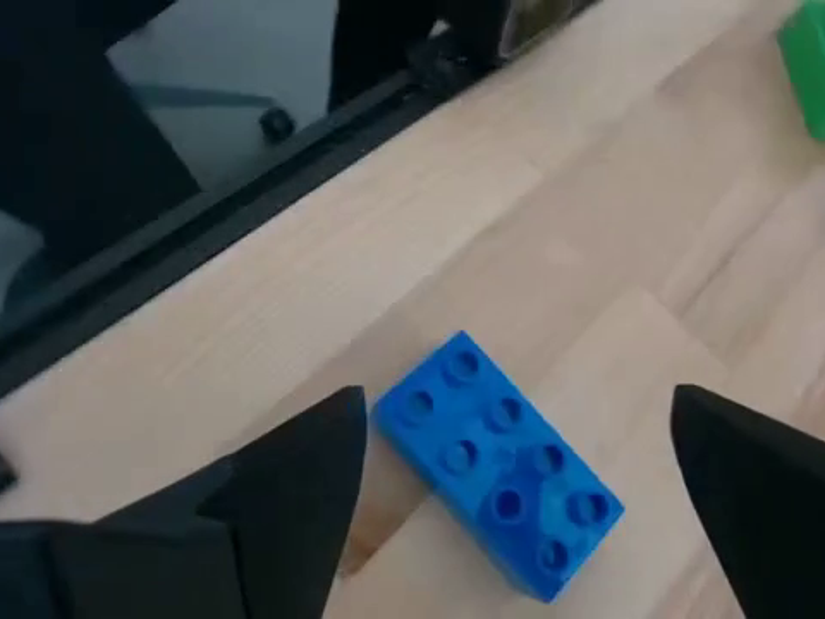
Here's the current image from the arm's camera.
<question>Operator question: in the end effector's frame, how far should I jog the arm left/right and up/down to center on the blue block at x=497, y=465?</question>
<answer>0.002 meters to the left, 0.028 meters down</answer>
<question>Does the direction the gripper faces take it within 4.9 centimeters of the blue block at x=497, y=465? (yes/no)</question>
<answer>yes</answer>
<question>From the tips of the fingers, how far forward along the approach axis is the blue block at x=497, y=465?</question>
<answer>about 0.020 meters</answer>
